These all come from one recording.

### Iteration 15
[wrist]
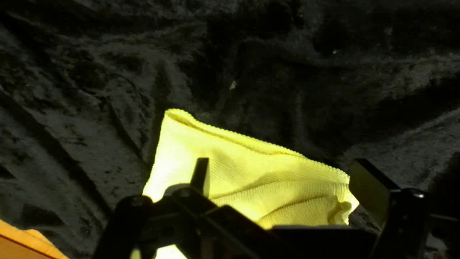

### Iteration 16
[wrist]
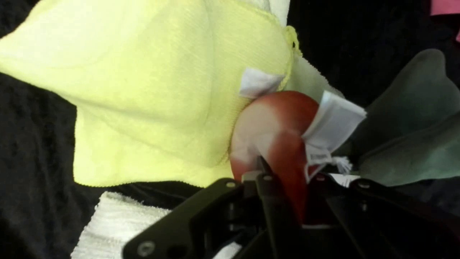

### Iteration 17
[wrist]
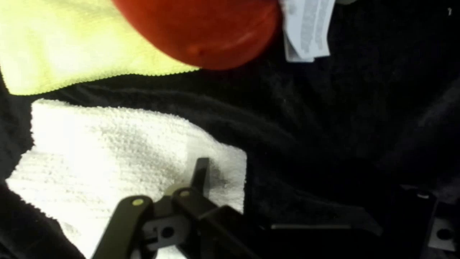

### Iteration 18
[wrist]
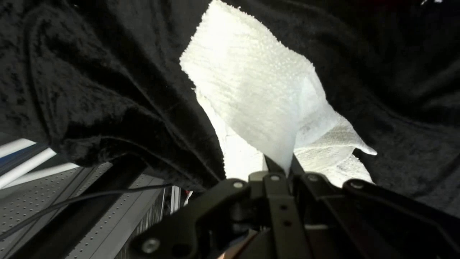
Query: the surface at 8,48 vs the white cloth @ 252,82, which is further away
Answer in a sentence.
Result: Of the pair the surface at 8,48 and the white cloth @ 252,82, the one farther out is the surface at 8,48.
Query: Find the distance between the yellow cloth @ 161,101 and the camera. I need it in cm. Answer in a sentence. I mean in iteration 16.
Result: Seen from the camera, the yellow cloth @ 161,101 lies at a depth of 15.1 cm.
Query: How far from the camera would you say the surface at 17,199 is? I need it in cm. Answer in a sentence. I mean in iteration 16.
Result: Along the camera's viewing axis, the surface at 17,199 is 24.0 cm out.
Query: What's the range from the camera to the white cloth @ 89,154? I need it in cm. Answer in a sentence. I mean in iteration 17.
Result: The estimated depth of the white cloth @ 89,154 from the camera is 15.8 cm.
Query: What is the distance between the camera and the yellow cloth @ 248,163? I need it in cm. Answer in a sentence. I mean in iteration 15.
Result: The yellow cloth @ 248,163 lies at roughly 17.8 cm from the camera.
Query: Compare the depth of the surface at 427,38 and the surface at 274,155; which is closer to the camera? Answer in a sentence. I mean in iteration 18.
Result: Comparing the surface at 427,38 with the surface at 274,155, the nearer to the camera is the surface at 274,155.
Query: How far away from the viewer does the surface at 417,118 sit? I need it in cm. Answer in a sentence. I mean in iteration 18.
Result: The surface at 417,118 sits 25.3 cm from the camera.
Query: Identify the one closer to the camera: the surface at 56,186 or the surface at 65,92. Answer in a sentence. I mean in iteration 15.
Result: The surface at 56,186 and the surface at 65,92 differ in depth, and the closer of them is the surface at 65,92.
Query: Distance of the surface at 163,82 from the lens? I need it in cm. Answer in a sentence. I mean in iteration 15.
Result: From where the picture was taken, the surface at 163,82 is about 16.7 cm away.
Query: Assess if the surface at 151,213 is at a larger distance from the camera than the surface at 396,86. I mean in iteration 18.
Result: yes
